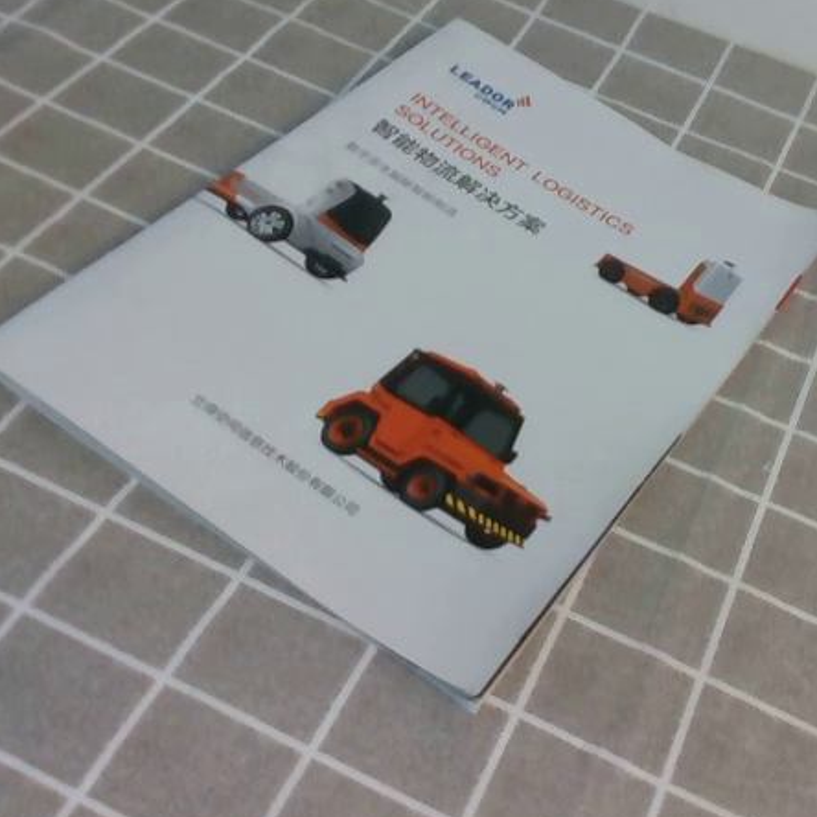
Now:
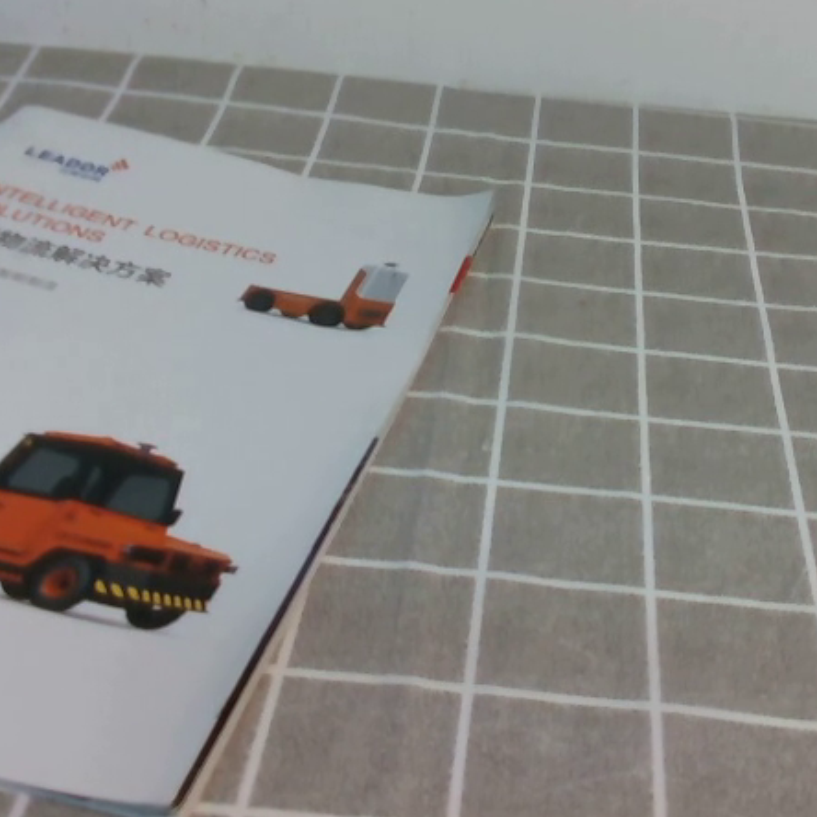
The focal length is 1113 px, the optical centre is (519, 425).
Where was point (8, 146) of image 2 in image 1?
[437, 59]
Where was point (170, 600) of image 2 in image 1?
[498, 528]
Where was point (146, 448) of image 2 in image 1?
[500, 388]
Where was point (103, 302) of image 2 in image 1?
[489, 239]
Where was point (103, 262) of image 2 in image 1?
[495, 199]
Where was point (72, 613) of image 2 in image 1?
[427, 515]
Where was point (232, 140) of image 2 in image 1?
[619, 93]
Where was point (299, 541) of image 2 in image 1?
[599, 508]
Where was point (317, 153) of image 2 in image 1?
[689, 124]
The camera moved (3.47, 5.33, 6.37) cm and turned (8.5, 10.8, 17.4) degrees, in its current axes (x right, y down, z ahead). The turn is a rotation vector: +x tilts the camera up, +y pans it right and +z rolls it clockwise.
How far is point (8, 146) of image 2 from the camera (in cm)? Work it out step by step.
In image 1: (437, 59)
Lens distortion: small
With the camera's turn undone = (437, 59) rotated by (-8.5, -10.8, -17.4) degrees = (147, 295)
Parallax in y = 295 - 146 = 149 px
Pixels from centre = 295 - 425 = -130 px
Depth = (focal length * move down - pixels from centre * move ahead) / parallax = (1113 * 5.33 - (-130) * 6.37) / 149 = (5932.29 - (-828.1)) / 149 = 6760.39 / 149 = 45.4 cm
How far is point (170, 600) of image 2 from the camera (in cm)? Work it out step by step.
In image 1: (498, 528)
Lens distortion: small
With the camera's turn undone = (498, 528) rotated by (-8.5, -10.8, -17.4) degrees = (344, 734)
Parallax in x = 344 - 170 = 174 px
Pixels from centre = 344 - 519 = -175 px
Depth = (focal length * move right - pixels from centre * move ahead) / parallax = (1113 * 3.47 - (-175) * 6.37) / 174 = (3862.11 - (-1114.75)) / 174 = 4976.86 / 174 = 28.6 cm
